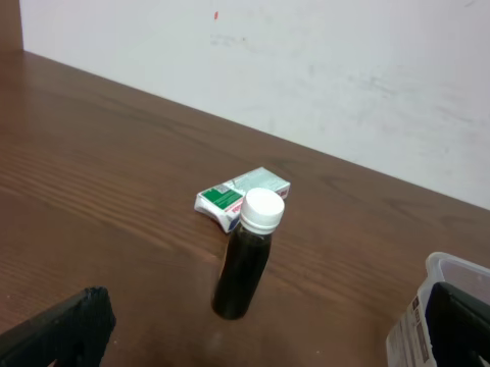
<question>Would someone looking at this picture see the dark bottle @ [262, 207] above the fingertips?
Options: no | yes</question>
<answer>yes</answer>
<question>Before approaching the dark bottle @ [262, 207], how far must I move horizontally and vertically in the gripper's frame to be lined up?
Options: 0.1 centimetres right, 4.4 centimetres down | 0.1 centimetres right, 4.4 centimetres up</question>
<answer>0.1 centimetres right, 4.4 centimetres down</answer>
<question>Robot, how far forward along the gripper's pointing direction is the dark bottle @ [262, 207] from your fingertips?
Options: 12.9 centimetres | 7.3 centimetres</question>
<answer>12.9 centimetres</answer>
